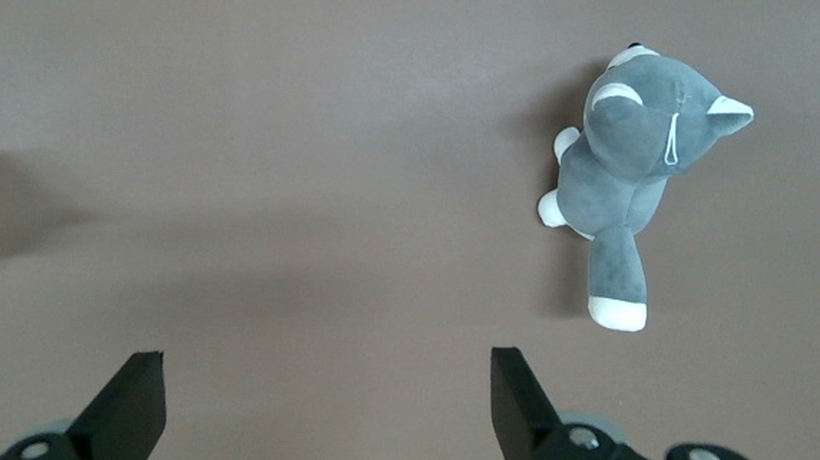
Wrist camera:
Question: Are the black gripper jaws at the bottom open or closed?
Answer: Open

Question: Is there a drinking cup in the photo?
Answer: No

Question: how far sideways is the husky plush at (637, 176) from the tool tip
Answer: right 27 cm

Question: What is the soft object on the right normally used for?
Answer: Playing or cuddling

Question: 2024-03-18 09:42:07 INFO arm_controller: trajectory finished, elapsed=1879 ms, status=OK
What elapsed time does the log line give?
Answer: 1879 ms

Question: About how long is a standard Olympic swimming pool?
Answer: An Olympic swimming pool is 50 metres long.

